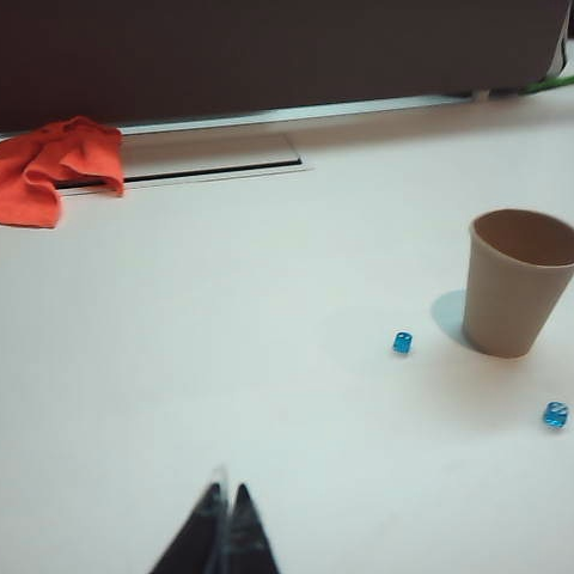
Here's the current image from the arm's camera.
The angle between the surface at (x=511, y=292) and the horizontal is 82 degrees.
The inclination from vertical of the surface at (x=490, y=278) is 7 degrees.
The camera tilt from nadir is 51 degrees.
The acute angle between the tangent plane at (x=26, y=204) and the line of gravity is 80 degrees.
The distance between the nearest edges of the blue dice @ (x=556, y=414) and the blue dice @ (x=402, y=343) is 3.9 inches.
